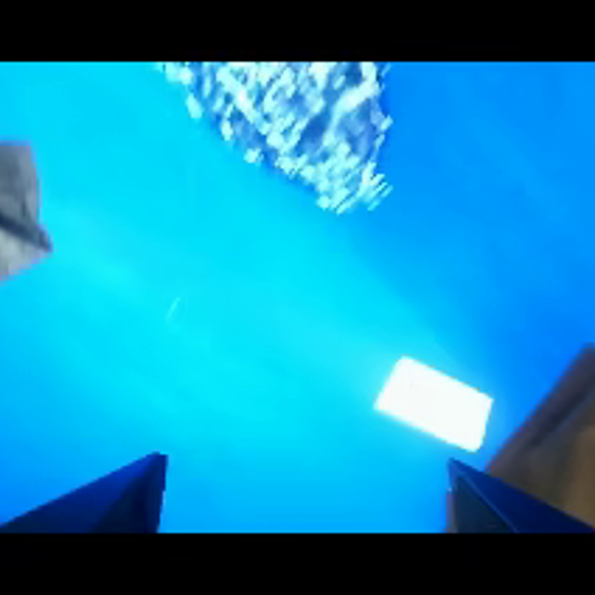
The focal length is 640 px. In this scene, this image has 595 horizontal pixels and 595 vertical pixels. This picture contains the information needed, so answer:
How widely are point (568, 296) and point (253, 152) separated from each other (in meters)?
0.227

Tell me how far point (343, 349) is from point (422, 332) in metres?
0.053

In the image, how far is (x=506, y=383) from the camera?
444 mm

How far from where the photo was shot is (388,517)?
0.455 meters

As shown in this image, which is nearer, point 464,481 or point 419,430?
point 464,481

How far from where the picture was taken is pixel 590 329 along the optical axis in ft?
1.460

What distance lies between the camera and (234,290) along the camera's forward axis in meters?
0.394

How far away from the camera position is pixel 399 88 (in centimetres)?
38.6

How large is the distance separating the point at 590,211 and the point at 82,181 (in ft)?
1.029

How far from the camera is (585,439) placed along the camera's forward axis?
17.84 inches

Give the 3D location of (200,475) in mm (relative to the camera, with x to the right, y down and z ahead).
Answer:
(-64, 118, 418)

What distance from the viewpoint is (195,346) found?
39.8 cm

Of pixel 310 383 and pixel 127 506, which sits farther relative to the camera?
pixel 310 383

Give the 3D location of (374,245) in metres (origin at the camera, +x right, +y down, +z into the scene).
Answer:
(0.047, -0.032, 0.403)

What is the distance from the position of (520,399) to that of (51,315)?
314 millimetres

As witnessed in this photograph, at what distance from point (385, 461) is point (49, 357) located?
0.764ft

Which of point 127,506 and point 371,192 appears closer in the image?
point 127,506

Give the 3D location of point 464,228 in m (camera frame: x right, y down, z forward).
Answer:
(0.104, -0.043, 0.411)

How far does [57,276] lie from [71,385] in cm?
6.9

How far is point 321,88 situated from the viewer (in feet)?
1.230

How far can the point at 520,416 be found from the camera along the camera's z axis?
0.453m
